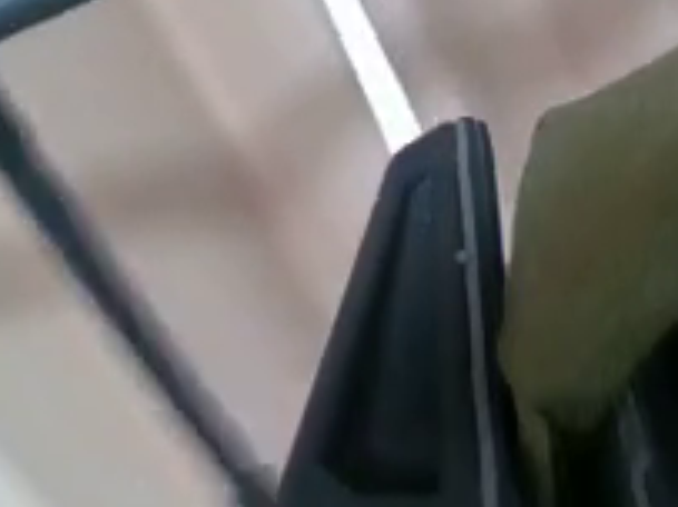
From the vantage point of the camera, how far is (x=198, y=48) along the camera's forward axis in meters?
0.709

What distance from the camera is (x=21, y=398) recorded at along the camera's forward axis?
32.63 inches

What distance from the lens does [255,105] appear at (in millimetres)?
730

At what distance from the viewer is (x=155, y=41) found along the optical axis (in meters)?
0.701

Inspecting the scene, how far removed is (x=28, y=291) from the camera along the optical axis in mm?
789

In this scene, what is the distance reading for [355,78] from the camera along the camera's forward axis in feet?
2.298

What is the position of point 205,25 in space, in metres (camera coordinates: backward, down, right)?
(-0.696, -0.146, -0.084)

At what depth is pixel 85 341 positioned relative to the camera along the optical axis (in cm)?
81.8

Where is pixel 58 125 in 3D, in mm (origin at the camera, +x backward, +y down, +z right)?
(-695, -82, -174)

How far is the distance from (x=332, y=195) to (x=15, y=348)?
255 millimetres

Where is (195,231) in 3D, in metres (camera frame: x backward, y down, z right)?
(-0.772, -0.017, -0.099)

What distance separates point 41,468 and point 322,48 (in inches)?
15.94

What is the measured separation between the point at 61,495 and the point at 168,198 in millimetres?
281

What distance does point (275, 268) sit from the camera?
81.3 centimetres

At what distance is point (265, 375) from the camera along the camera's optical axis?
2.776ft
